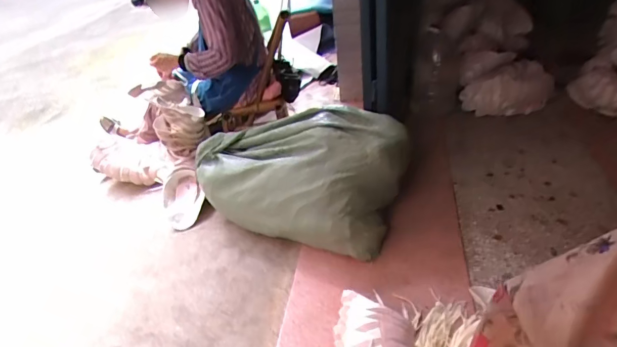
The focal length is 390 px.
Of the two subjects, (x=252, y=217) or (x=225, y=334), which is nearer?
(x=225, y=334)

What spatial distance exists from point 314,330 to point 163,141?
1.004 meters

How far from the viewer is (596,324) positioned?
0.257 meters

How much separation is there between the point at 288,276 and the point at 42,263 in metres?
1.074

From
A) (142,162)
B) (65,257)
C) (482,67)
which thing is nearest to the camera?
(65,257)

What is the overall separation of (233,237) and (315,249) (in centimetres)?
33.0

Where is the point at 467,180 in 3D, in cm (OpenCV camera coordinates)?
(59.2, 2.7, 147.3)

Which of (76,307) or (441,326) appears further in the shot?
(76,307)

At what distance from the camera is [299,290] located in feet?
3.791

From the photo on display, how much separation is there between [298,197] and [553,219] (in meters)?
0.842

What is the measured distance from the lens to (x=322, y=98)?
2489 millimetres

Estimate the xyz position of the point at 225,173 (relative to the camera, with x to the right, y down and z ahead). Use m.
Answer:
(-0.278, 0.001, 1.328)

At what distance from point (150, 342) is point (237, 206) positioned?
0.475 m

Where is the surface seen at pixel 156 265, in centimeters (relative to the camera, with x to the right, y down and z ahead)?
(-53.3, 32.2, 137.7)

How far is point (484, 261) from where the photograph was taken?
46.17 inches

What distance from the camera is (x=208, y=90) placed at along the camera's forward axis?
170.1 cm

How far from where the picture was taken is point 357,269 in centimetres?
119.5

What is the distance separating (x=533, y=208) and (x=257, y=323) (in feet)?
3.210

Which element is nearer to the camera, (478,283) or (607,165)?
(478,283)

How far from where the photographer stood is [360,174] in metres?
1.182

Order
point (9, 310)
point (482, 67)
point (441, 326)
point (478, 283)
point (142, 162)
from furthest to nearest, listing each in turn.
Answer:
point (482, 67)
point (142, 162)
point (9, 310)
point (478, 283)
point (441, 326)

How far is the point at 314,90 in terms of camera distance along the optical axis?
251.2 centimetres

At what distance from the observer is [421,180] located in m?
1.476
